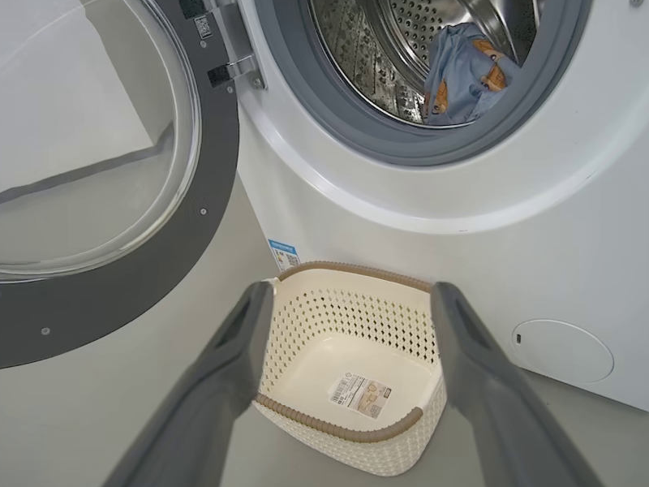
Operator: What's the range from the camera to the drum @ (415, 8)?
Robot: 59.8 cm
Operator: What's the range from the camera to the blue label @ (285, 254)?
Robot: 66.8 cm
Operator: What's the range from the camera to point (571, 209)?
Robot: 32.5 cm
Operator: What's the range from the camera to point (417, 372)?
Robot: 54.3 cm
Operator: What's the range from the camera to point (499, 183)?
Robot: 37.1 cm
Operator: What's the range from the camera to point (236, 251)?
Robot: 90.0 cm
